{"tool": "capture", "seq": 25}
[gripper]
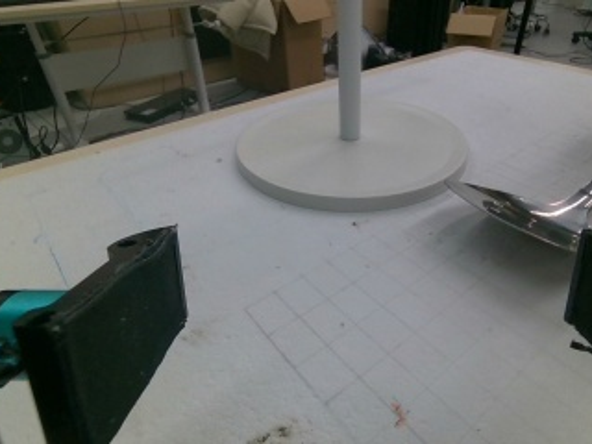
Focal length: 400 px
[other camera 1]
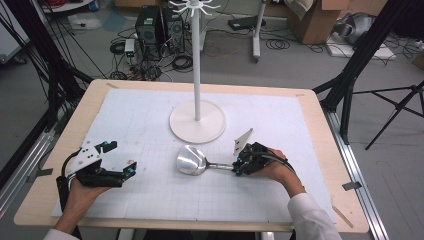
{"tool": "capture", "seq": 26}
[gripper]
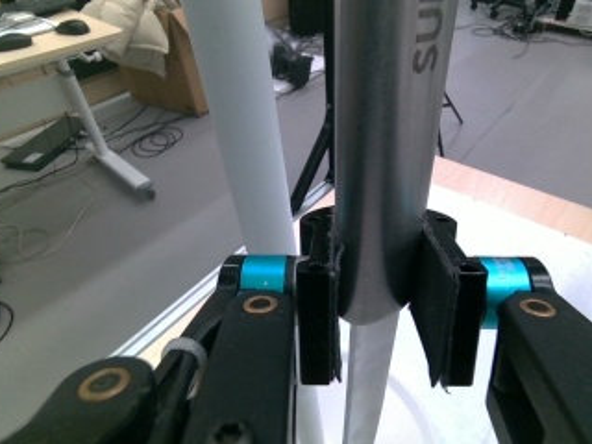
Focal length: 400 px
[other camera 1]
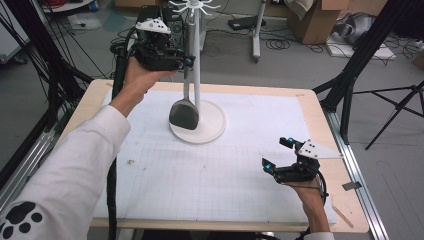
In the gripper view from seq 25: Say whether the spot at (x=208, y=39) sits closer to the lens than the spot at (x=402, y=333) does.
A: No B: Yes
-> A
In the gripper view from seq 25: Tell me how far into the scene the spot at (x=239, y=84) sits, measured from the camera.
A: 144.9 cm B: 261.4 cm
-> B
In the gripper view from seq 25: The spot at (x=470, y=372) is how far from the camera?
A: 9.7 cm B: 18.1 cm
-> B
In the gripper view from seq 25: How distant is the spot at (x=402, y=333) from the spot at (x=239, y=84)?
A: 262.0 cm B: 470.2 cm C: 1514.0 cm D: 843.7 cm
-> A
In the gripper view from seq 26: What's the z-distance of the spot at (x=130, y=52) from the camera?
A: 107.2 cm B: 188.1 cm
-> B
